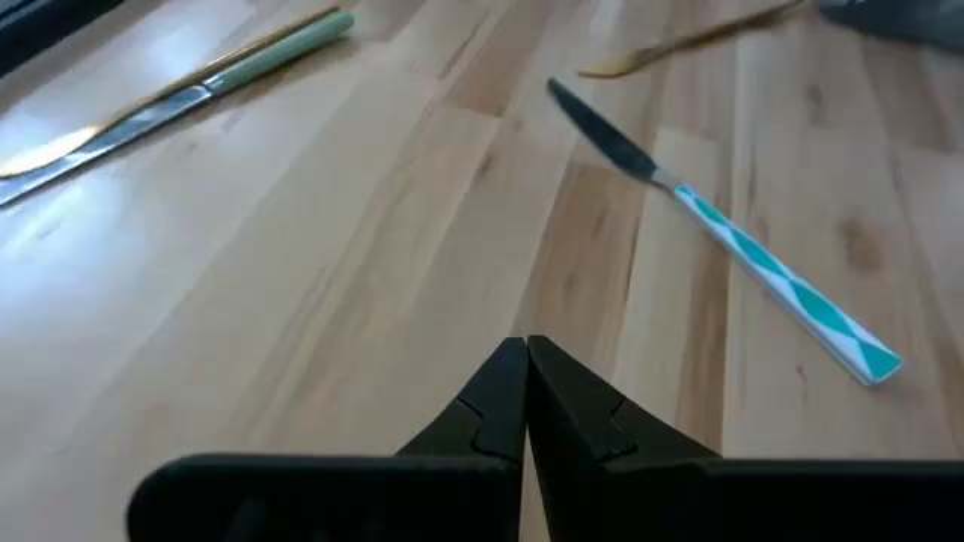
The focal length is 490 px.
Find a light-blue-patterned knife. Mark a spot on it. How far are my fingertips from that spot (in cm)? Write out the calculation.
Where the fingertips would meet: pixel (530, 361), depth ≈ 11.0 cm
Light-blue-patterned knife: pixel (871, 362), depth ≈ 19.5 cm
Ahead = object depth − fingertip depth = 19.5 − 11.0 = 8.5 cm
Right of the fingertips ≈ 14.6 cm
Down from the fingertips ≈ 1.6 cm
Distance = √(ahead² + right² + down²) = √(8.5² + 14.6² + 1.6²) = 17.0 cm
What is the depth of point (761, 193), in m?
0.261
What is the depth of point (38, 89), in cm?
27.2
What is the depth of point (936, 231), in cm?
25.2
